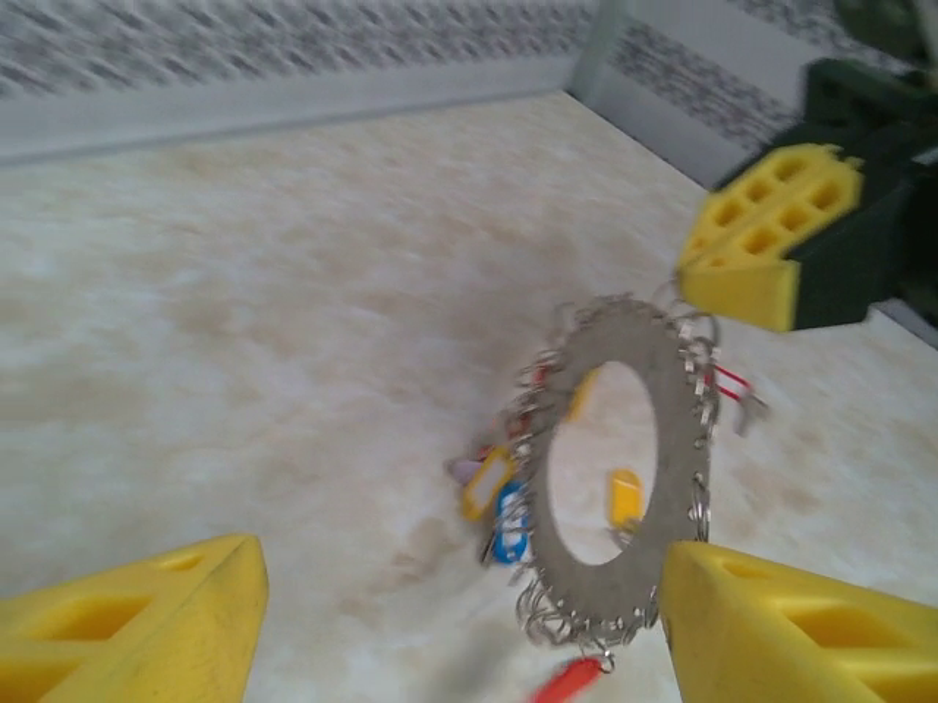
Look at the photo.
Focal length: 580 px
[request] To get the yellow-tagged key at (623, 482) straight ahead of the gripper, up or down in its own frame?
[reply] down
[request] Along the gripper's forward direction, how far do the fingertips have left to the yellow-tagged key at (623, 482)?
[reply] 24.0 cm
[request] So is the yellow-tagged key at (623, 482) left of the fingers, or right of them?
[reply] right
